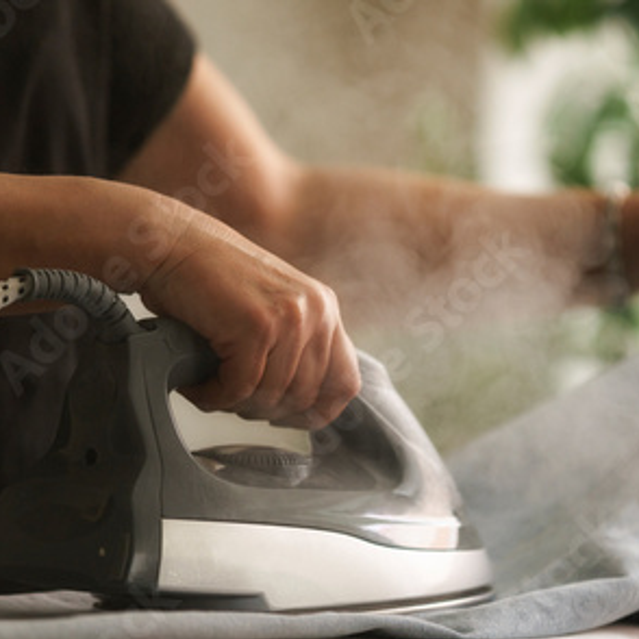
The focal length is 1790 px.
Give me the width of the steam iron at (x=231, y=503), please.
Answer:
Looks like 13.4 cm.
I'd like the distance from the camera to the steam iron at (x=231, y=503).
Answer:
Looks like 96.0 cm.
